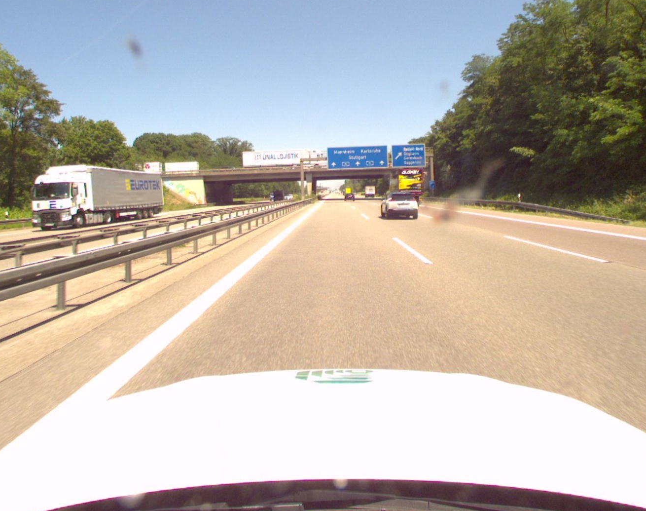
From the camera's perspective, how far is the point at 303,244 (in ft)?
46.7

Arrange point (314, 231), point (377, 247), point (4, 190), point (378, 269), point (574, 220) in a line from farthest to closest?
point (4, 190)
point (574, 220)
point (314, 231)
point (377, 247)
point (378, 269)

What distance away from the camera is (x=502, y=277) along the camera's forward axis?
8.46m

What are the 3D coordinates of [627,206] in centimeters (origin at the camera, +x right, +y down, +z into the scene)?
(1639, -266, 2544)

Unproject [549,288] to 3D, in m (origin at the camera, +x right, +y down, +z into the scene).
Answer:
(3.51, 0.47, 7.51)

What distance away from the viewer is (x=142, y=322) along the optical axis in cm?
590

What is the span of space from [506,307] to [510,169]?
46.0 meters

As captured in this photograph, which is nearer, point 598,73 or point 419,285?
point 419,285

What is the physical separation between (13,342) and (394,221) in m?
21.0

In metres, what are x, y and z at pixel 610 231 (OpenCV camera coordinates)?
(10.25, -0.90, 16.97)

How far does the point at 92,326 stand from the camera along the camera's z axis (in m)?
5.79

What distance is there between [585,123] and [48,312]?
3563cm

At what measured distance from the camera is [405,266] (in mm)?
9776

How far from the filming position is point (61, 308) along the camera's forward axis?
22.5 feet

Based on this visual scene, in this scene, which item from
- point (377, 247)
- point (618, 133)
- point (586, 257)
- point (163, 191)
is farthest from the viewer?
point (163, 191)

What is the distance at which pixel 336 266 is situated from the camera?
992 cm

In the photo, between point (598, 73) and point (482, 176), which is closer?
point (598, 73)

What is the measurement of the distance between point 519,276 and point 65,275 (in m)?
7.13

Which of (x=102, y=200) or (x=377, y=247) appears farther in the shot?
(x=102, y=200)

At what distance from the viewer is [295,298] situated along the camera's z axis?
23.2ft

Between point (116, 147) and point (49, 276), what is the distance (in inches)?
3188

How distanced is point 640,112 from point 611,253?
64.7ft

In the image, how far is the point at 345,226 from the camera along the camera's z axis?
21.8 metres
